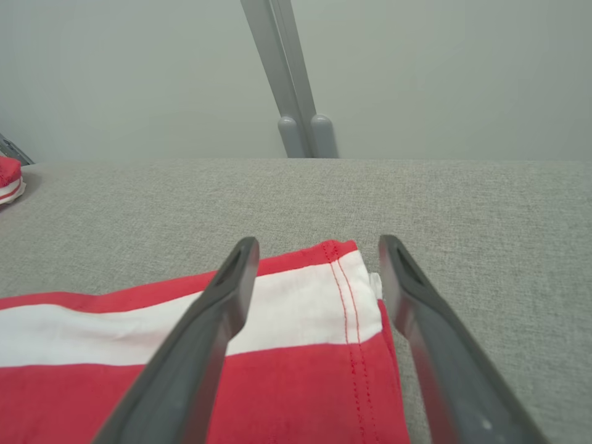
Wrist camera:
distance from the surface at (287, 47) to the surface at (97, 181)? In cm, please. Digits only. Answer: 33.2
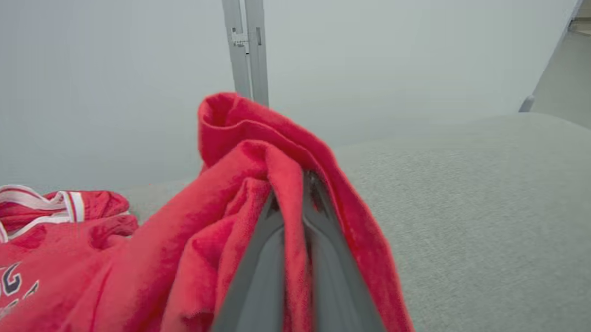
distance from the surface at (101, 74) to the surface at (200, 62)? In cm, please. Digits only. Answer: 19.0
